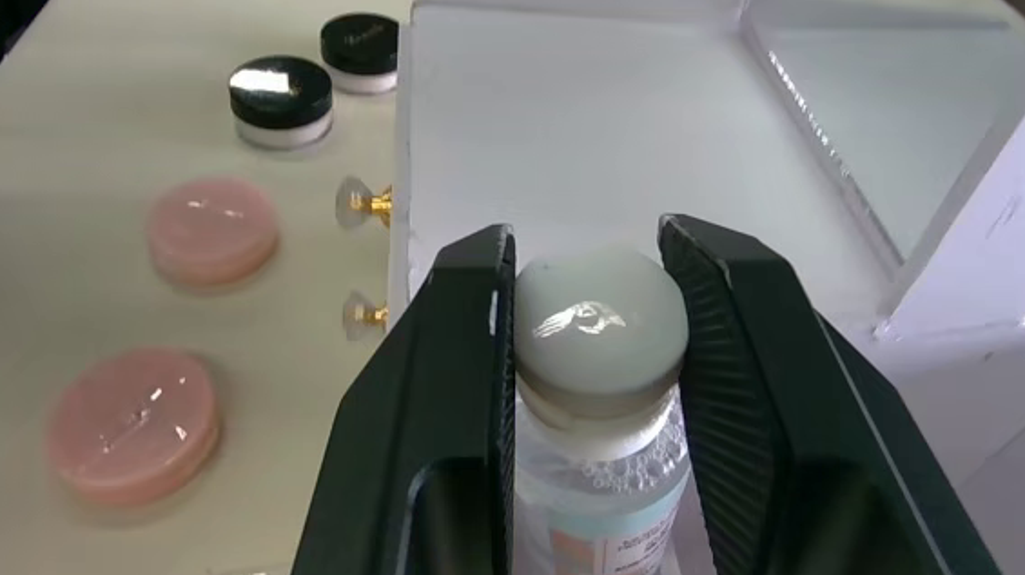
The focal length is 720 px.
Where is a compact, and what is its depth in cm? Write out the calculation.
Position in the image: (280, 95)
Endpoints: (231, 102), (332, 102)
Apparent span = 332 - 231 = 101 px
Real span ≈ 5.0 cm
Depth = focal length × real span / apparent span = 720 × 5.0 / 101 = 35.6 cm
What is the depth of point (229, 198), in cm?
33.2
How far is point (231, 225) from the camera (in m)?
0.320
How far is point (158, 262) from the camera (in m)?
0.301
